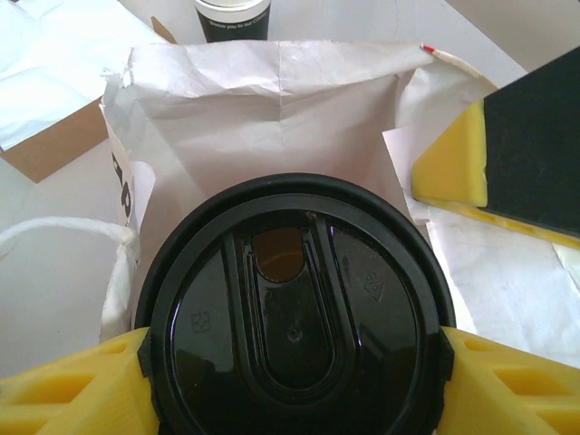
Prompt: Need depth of the coffee at column 294, row 317 from the camera. (Unit: centimeters) Round it. Format: JSON
Response: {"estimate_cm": 9}

Prompt: Give me the range from the camera to the point at column 43, row 349. (Unit: centimeters) Round it. Format: JSON
Response: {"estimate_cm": 32}

Prompt: How far is it from the coffee at column 294, row 317 over to the point at column 73, row 265? (Unit: centimeters) Round it. Format: JSON
Response: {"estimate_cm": 34}

